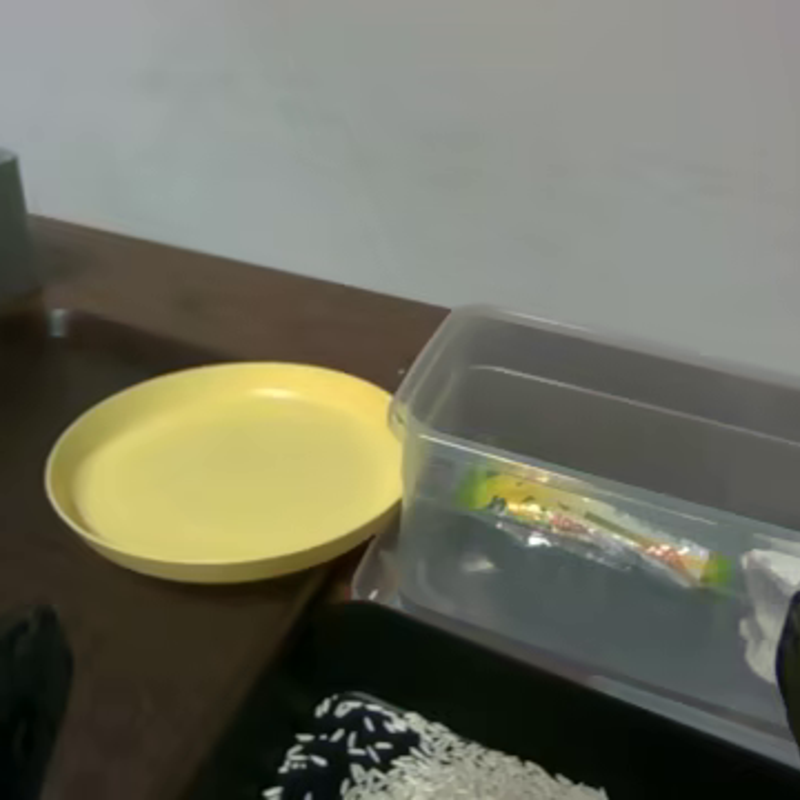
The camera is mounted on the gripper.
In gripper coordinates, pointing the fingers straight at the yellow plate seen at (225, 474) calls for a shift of 100 millimeters to the left and 126 millimeters down.
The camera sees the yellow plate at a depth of 385 millimeters.
